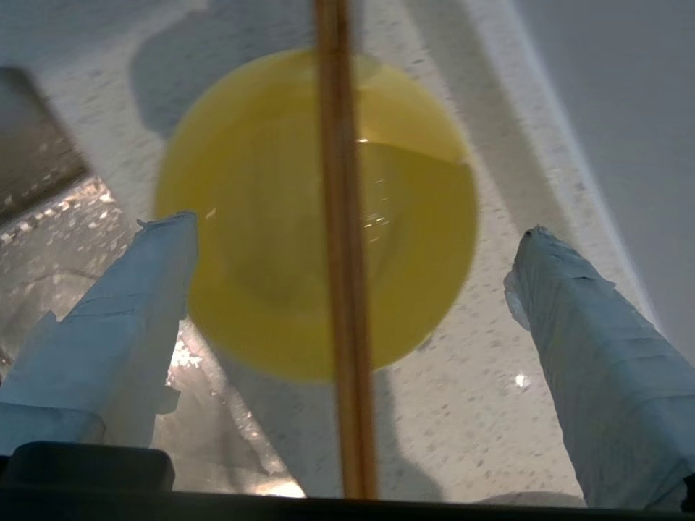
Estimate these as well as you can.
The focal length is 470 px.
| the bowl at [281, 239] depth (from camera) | 202 millimetres |
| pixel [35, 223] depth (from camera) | 392 millimetres |
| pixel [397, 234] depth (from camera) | 202 millimetres |
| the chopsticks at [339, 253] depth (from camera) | 188 millimetres |
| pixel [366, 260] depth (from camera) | 195 millimetres |
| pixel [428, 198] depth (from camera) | 198 millimetres |
